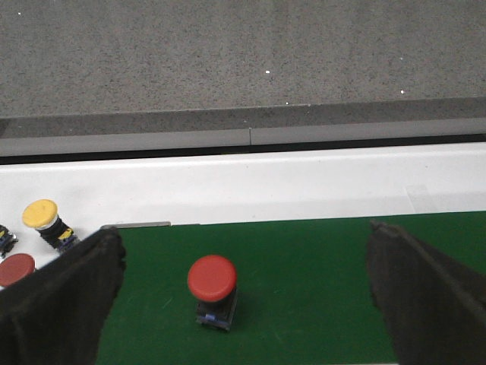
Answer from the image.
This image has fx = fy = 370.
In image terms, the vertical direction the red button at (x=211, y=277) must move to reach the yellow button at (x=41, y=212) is up.
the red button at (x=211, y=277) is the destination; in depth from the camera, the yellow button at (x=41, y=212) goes closer
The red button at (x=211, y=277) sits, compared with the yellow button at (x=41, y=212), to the right in the photo.
